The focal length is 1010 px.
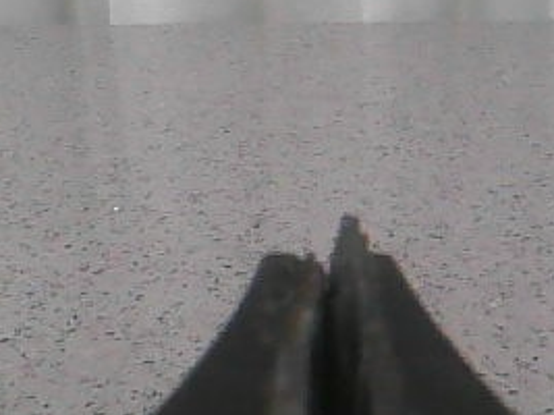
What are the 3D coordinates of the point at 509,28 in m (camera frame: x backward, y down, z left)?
(-0.678, -0.122, -0.158)

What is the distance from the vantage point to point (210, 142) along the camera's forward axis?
0.493 metres

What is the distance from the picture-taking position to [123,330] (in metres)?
0.335

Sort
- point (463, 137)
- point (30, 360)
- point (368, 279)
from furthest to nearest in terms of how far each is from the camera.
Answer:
1. point (463, 137)
2. point (30, 360)
3. point (368, 279)

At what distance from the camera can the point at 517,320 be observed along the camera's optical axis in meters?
0.328

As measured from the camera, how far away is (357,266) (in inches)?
4.32

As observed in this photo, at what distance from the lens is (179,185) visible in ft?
1.452

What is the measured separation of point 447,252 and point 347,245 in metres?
0.260

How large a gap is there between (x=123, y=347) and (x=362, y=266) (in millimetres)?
227

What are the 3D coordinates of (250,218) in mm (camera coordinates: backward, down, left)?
(-408, 4, 11)

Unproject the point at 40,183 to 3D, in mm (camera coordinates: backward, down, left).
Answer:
(-453, -11, 103)

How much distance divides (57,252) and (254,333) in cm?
30.5

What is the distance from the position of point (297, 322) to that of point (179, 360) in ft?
0.736

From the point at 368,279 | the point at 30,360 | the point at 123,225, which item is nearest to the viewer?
the point at 368,279

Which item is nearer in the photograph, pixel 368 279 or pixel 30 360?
pixel 368 279

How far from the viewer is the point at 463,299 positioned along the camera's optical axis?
13.46 inches

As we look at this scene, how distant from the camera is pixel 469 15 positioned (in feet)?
2.328

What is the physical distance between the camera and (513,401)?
289 millimetres

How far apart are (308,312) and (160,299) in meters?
0.256

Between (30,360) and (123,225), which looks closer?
(30,360)

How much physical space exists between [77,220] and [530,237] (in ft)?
0.582

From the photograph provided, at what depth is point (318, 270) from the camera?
0.365 feet
